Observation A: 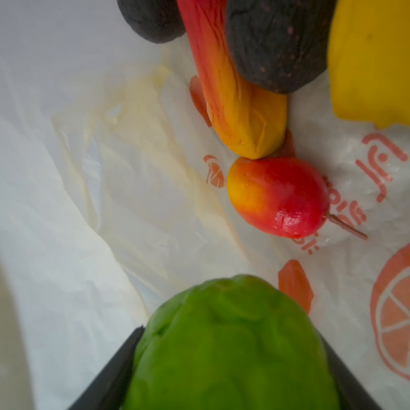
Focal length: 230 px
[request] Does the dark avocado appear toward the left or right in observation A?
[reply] right
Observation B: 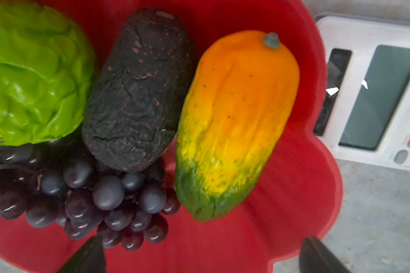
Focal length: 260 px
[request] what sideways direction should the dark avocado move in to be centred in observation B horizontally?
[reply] right
